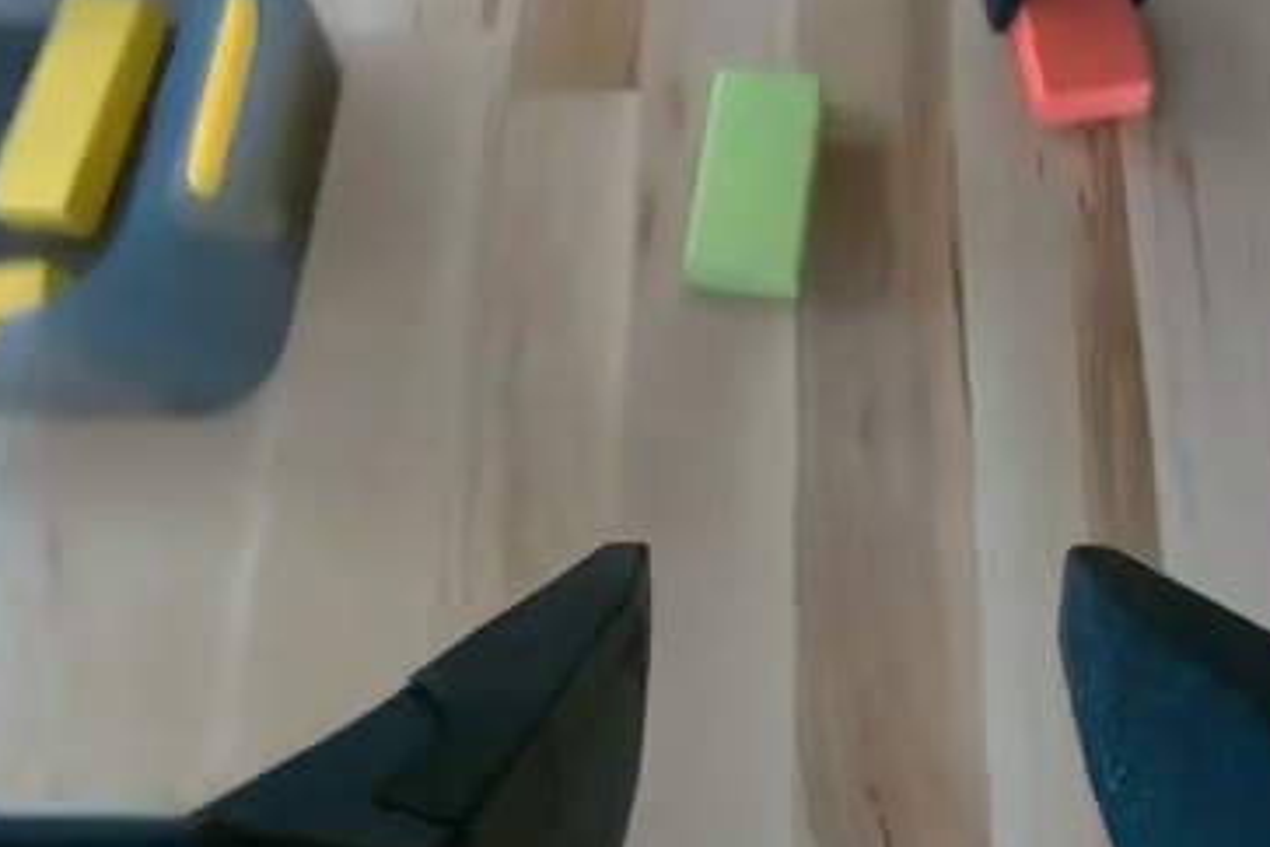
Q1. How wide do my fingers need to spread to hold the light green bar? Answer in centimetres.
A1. ~2.9 cm

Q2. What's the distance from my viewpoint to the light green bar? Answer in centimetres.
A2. ~29.4 cm

